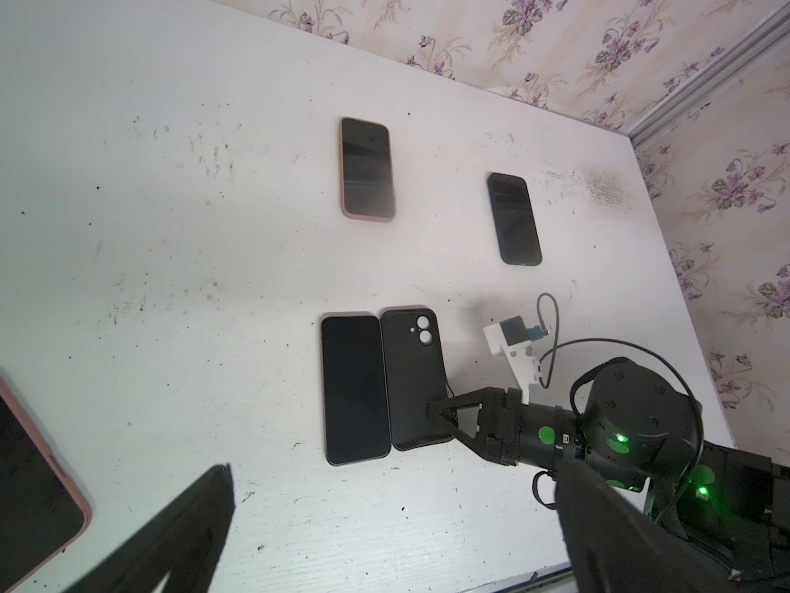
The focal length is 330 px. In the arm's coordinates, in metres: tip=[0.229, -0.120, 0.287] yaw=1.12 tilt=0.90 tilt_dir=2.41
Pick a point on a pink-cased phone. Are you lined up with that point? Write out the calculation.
Pink-cased phone: pixel (10, 398)
Going straight down, the gripper lands at: (301, 451)
Error right in the image ~ -0.234 m
Error up in the image ~ 0.041 m
Image right, in the arm's axes = (cos(yaw), sin(yaw)) = (cos(1.12), sin(1.12)) = (0.436, 0.900)
Image up, in the arm's axes = (-sin(yaw), cos(yaw)) = (-0.900, 0.436)
Move = error right * image right + error up * image up = -0.234 * (0.436, 0.900) + 0.041 * (-0.900, 0.436) = (-0.139, -0.193) m
Target = tip + move = (0.229, -0.120) + (-0.139, -0.193) = (0.090, -0.313) m
Length of the move = sqrt((-0.139)**2 + (-0.193)**2) = 0.238 m
Lined up (within 0.02 m)? 0.238 >= 0.02, so no
